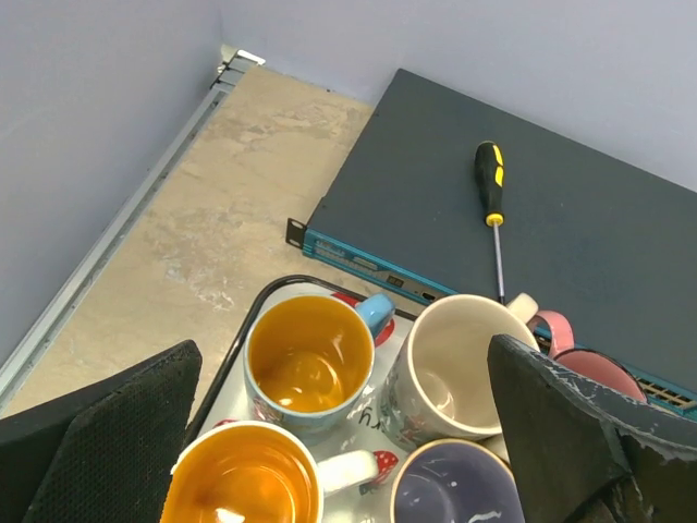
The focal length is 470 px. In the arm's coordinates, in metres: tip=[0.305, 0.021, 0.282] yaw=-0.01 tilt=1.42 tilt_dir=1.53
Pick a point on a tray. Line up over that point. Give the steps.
Tray: at (356, 435)
Where the gripper would land: (305, 448)
Offset right in the picture ≈ 0.051 m
Offset up in the picture ≈ 0.039 m
Picture right, in the arm's axes = (cos(yaw), sin(yaw)) = (cos(-0.01), sin(-0.01)) = (1.000, -0.010)
Picture up, in the arm's axes = (-sin(yaw), cos(yaw)) = (0.010, 1.000)
Move = offset right · picture right + offset up · picture up = 0.051 · (1.000, -0.010) + 0.039 · (0.010, 1.000) = (0.051, 0.038) m
Goal = tip + move = (0.305, 0.021) + (0.051, 0.038) = (0.356, 0.059) m
Distance to move = √(0.051² + 0.038²) = 0.064 m
Lined up to begin with (within 0.02 m)? 0.064 ≥ 0.02, so no
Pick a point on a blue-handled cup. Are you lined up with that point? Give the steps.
Blue-handled cup: at (308, 354)
Where the gripper would land: (305, 448)
Offset right in the picture ≈ 0.003 m
Offset up in the picture ≈ 0.095 m
Picture right, in the arm's axes = (cos(yaw), sin(yaw)) = (cos(-0.01), sin(-0.01)) = (1.000, -0.010)
Picture up, in the arm's axes = (-sin(yaw), cos(yaw)) = (0.010, 1.000)
Move = offset right · picture right + offset up · picture up = 0.003 · (1.000, -0.010) + 0.095 · (0.010, 1.000) = (0.004, 0.095) m
Goal = tip + move = (0.305, 0.021) + (0.004, 0.095) = (0.309, 0.116) m
Distance to move = √(0.004² + 0.095²) = 0.095 m
Lined up (within 0.02 m)? 0.095 ≥ 0.02, so no
